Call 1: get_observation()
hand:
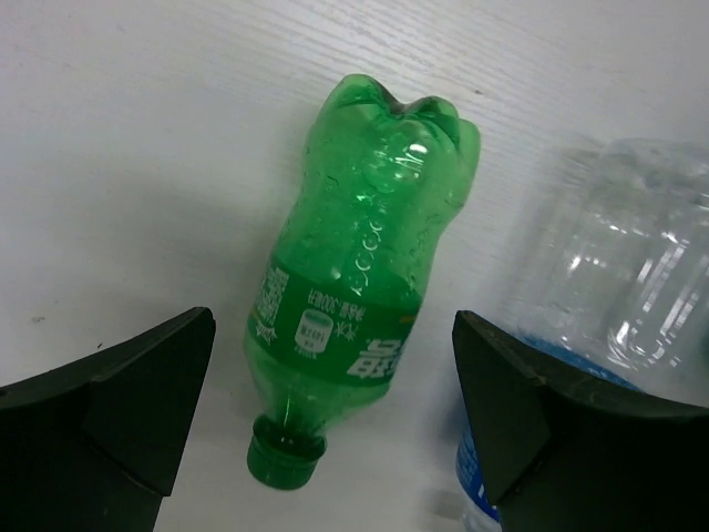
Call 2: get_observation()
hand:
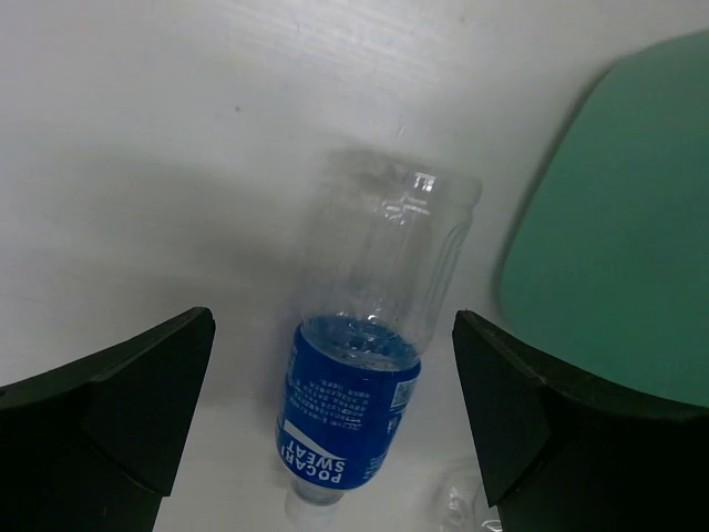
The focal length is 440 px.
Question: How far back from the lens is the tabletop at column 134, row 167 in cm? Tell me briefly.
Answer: Somewhere near 20.9 cm.

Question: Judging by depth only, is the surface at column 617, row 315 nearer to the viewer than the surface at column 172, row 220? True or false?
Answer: true

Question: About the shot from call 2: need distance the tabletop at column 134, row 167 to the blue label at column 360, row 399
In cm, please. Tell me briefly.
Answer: Just about 15.4 cm.

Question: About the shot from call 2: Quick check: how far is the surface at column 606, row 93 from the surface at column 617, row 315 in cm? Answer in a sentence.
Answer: I'd say 12.3 cm.

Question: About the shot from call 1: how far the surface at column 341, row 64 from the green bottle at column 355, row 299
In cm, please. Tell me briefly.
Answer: About 9.8 cm apart.

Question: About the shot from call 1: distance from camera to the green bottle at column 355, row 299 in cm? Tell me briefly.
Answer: 13.8 cm from the camera.

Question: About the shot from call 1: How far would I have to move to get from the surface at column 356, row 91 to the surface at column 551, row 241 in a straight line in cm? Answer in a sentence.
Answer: They're about 12.0 cm apart.

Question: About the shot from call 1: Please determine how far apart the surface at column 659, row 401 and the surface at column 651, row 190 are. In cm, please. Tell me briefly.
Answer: Somewhere around 16.2 cm.

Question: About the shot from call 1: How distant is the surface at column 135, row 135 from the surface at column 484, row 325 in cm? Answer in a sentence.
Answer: That's roughly 15.1 cm.

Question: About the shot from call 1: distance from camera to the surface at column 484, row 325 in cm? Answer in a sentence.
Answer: The surface at column 484, row 325 sits about 12.6 cm away.

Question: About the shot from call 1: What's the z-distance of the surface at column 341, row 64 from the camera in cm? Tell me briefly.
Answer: Approximately 17.3 cm.

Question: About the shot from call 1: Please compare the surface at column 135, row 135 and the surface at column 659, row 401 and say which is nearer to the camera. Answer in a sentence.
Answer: Pretty sure it's the surface at column 659, row 401.

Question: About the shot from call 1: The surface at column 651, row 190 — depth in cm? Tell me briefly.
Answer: 19.8 cm, roughly.

